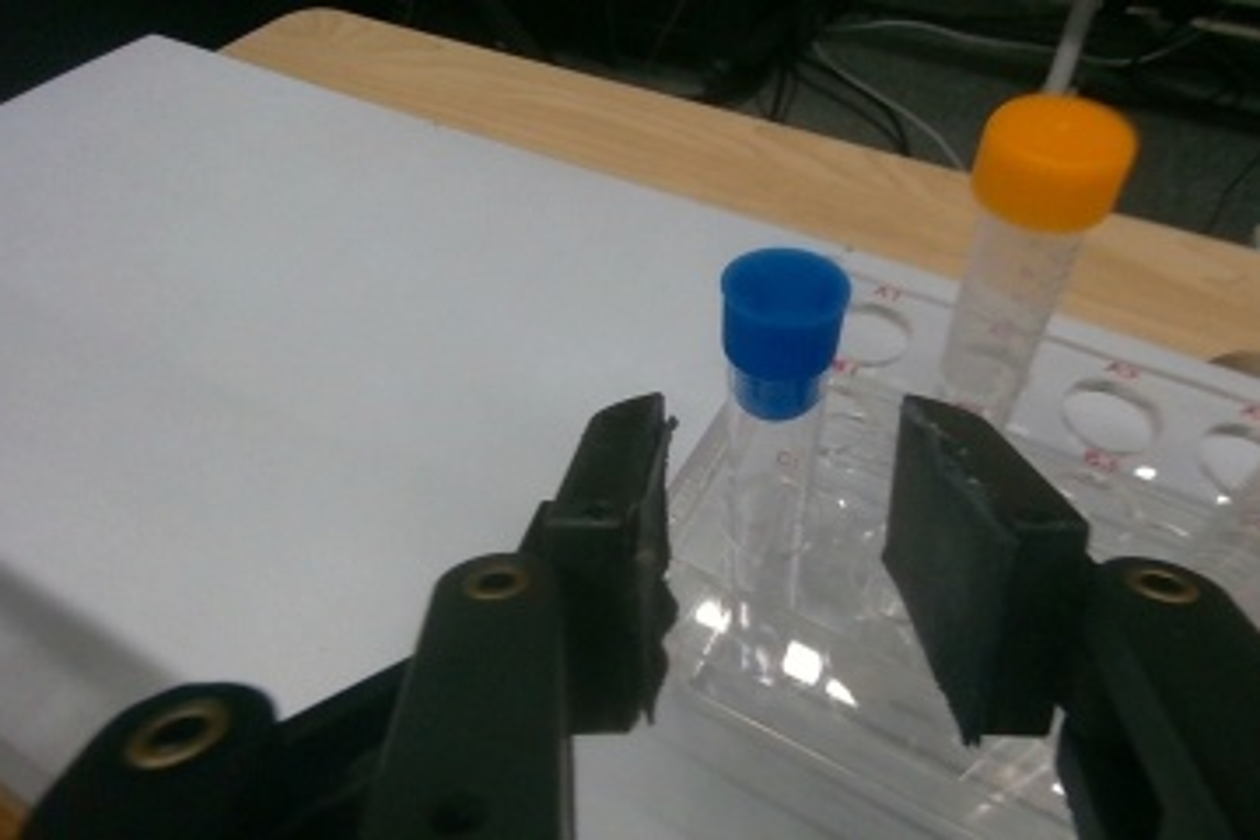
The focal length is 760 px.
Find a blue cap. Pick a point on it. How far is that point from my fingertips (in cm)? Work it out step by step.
Where the fingertips would meet: pixel (765, 463), depth: about 11.2 cm
Blue cap: pixel (785, 288), depth: about 9.7 cm
Forward = object depth - fingertip depth = 9.7 - 11.2 = -1.5 cm
Right of the fingertips: about 0.1 cm
Down from the fingertips: about -2.3 cm
Distance = sqrt(forward^2 + right^2 + down^2) = sqrt((-1.5)^2 + 0.1^2 + (-2.3)^2) = 2.7 cm
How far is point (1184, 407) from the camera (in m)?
0.14
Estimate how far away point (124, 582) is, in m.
0.20
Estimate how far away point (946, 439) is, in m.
0.09
